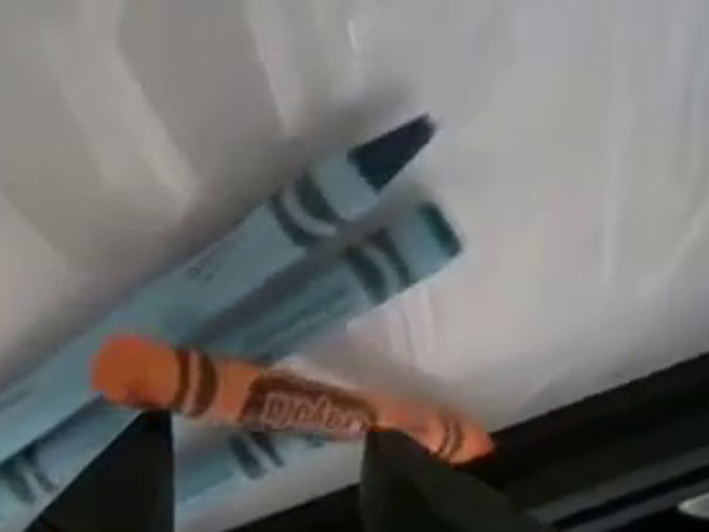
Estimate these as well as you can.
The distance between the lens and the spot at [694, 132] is 6 in.
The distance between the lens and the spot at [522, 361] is 7 in.
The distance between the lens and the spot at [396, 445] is 4 in.
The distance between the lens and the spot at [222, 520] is 6 in.
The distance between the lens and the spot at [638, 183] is 6 in.
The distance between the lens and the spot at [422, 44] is 4 in.
